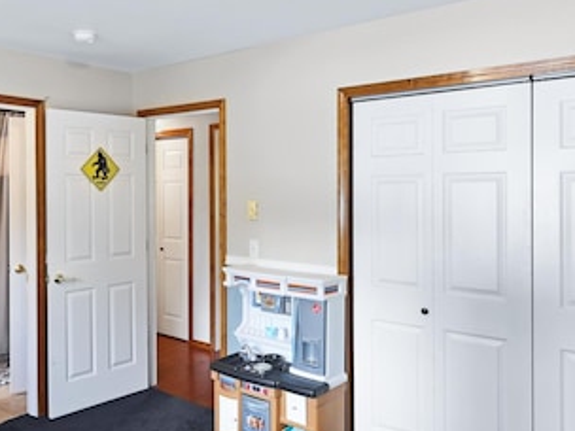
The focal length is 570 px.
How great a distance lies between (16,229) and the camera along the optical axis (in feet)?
13.7

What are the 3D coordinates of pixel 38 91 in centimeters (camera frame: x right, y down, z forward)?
(-169, -84, 368)

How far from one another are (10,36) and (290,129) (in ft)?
5.82

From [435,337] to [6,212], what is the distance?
12.1 ft

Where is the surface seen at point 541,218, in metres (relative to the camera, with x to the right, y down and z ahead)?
(1.16, 0.01, 2.70)

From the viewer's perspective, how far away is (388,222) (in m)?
3.15

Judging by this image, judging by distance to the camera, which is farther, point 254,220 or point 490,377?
point 254,220

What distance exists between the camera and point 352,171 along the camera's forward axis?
326 cm

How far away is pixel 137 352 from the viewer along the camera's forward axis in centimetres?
430

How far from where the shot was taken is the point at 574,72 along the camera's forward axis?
2567 mm

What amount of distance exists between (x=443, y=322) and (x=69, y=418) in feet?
8.22

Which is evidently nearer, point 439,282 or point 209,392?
point 439,282

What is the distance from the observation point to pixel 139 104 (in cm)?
434

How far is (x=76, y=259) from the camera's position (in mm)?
3858

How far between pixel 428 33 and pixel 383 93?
15.1 inches

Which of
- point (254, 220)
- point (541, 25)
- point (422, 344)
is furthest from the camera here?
point (254, 220)

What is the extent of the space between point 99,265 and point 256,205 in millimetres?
1265

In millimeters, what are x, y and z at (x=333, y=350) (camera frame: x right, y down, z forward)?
(248, 744, 3226)

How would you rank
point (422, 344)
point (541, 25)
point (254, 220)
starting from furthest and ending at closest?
point (254, 220), point (422, 344), point (541, 25)

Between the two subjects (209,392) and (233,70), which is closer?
(233,70)

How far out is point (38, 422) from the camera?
145 inches

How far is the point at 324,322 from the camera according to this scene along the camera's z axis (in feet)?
10.5

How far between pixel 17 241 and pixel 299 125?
237 centimetres
